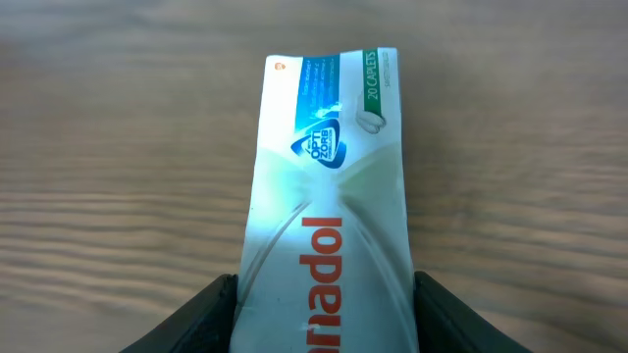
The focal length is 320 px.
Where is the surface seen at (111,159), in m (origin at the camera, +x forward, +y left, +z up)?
(0.247, 0.160, 0.014)

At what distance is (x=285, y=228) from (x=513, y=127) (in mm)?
177

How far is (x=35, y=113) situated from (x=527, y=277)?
394mm

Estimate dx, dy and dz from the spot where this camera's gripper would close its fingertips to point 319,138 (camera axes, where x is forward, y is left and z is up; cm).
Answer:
(0.5, -0.2, 4.6)

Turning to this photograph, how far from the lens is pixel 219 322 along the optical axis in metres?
0.078

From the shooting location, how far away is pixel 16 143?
0.889 ft

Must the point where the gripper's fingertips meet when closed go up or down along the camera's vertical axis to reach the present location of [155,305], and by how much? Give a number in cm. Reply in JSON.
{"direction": "down", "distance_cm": 4.8}

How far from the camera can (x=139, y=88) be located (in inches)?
10.45

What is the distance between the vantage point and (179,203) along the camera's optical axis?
0.732 feet

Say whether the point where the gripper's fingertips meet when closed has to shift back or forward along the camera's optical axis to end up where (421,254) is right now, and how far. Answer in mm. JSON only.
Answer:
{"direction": "forward", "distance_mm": 88}

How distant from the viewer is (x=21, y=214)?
0.246 meters

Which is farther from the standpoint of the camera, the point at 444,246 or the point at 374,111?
the point at 444,246

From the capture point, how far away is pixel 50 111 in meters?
0.276

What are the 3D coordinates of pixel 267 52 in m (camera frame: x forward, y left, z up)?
(0.253, 0.039, 0.099)

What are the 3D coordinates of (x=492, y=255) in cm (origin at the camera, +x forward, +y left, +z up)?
(17.7, -9.8, -4.4)

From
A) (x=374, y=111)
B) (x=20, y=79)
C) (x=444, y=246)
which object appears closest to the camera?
(x=374, y=111)

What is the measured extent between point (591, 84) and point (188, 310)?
253 millimetres

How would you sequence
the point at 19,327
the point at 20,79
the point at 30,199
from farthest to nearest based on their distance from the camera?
the point at 20,79 → the point at 30,199 → the point at 19,327

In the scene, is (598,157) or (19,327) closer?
(598,157)

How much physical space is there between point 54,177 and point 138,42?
0.135m

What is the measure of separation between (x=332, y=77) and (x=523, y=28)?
18.8 centimetres

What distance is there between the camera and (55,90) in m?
0.284

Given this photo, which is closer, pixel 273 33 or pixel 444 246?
pixel 444 246

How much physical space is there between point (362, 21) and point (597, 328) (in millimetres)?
239

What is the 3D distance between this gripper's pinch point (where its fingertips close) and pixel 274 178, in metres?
0.035

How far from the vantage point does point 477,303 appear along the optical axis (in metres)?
0.171

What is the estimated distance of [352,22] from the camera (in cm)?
24.7
